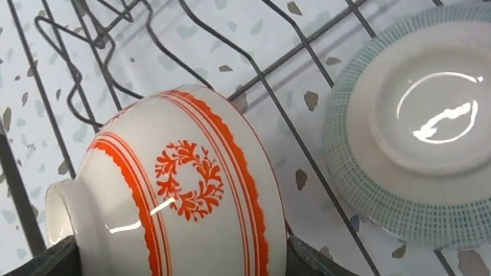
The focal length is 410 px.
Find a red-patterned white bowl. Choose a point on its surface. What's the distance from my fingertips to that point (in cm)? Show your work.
Where the fingertips would meet: at (183, 246), depth ≈ 14.9 cm
Red-patterned white bowl: at (170, 208), depth ≈ 12.8 cm
Forward = object depth − fingertip depth = 12.8 − 14.9 = -2.1 cm
Right of the fingertips ≈ -0.4 cm
Down from the fingertips ≈ -1.4 cm
Distance = √(forward² + right² + down²) = √((-2.1)² + (-0.4)² + (-1.4)²) = 2.6 cm
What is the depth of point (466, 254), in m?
0.208
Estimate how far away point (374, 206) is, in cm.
17.6
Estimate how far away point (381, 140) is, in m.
0.160
